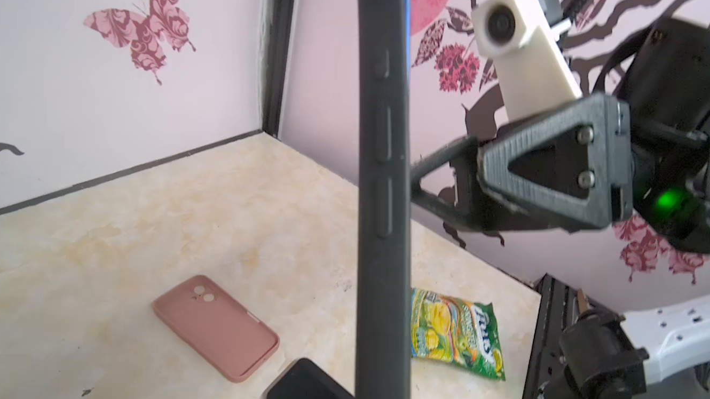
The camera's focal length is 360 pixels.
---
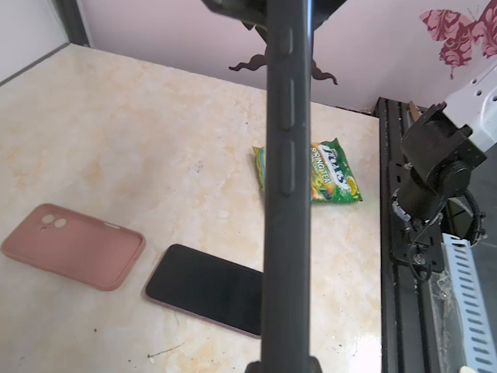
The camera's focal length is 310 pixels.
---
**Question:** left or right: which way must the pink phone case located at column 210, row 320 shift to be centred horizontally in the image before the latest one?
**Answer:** Right.

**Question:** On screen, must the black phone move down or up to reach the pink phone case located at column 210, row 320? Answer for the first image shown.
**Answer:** Up.

